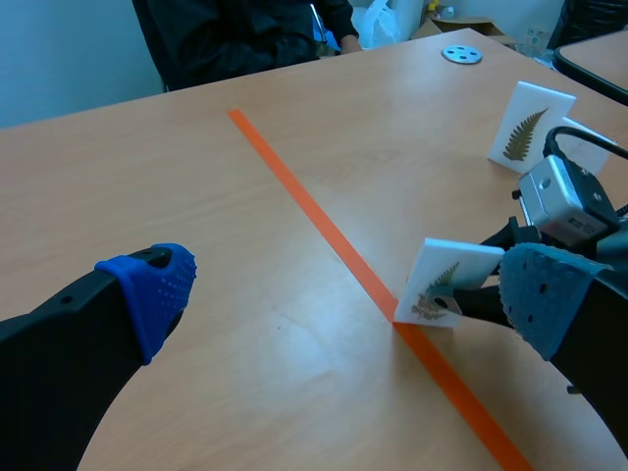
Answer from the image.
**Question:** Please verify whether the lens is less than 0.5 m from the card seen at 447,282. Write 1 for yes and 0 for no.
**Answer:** 1

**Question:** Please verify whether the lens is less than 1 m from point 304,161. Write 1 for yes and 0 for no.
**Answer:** 1

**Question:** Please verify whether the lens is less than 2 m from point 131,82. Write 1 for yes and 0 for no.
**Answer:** 1

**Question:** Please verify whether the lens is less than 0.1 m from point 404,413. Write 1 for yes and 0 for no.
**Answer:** 0

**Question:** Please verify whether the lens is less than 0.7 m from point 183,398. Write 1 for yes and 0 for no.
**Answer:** 1

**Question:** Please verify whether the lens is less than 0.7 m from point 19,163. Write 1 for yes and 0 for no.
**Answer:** 1

